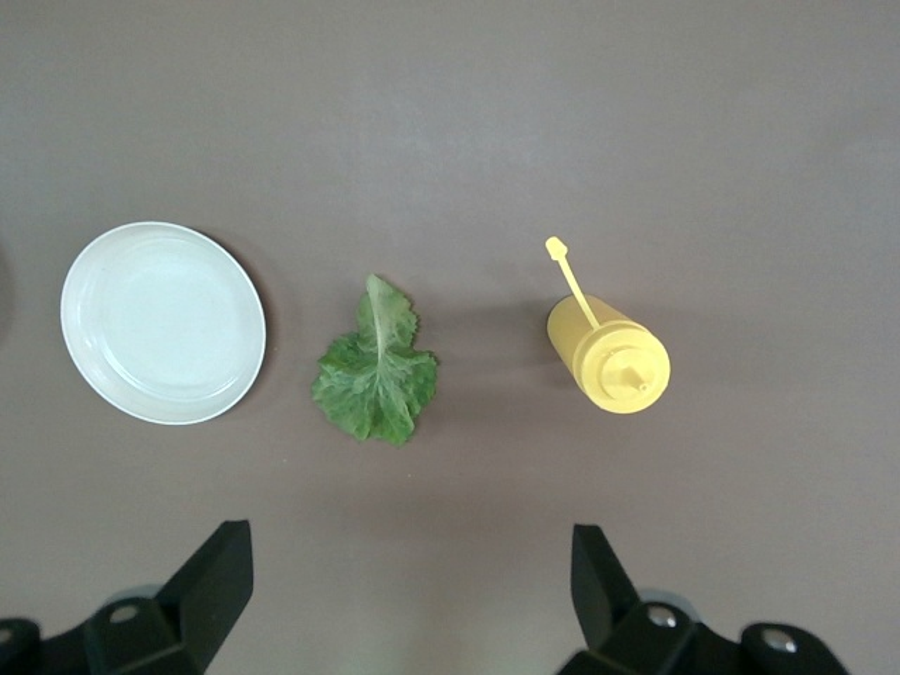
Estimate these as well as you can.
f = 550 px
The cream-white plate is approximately 200 mm in width.
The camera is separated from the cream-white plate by 537 mm.
